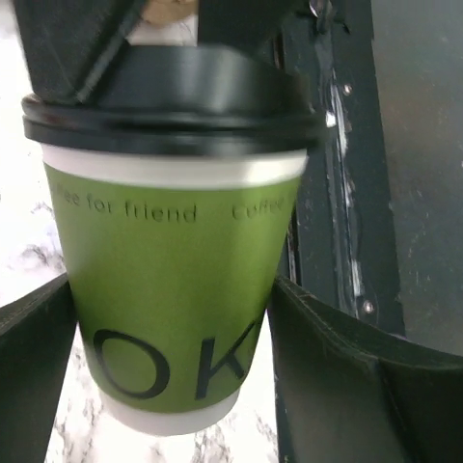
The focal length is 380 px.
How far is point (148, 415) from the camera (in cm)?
13.2
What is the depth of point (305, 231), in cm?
38.4
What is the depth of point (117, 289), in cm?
10.6
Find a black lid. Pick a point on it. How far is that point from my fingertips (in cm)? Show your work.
Where the fingertips would meet: pixel (172, 283), depth: about 14.9 cm
Black lid: pixel (208, 100), depth: about 8.2 cm
Forward = object depth - fingertip depth = 8.2 - 14.9 = -6.7 cm
Right of the fingertips: about 1.1 cm
Down from the fingertips: about -4.8 cm
Distance = sqrt(forward^2 + right^2 + down^2) = sqrt((-6.7)^2 + 1.1^2 + (-4.8)^2) = 8.3 cm
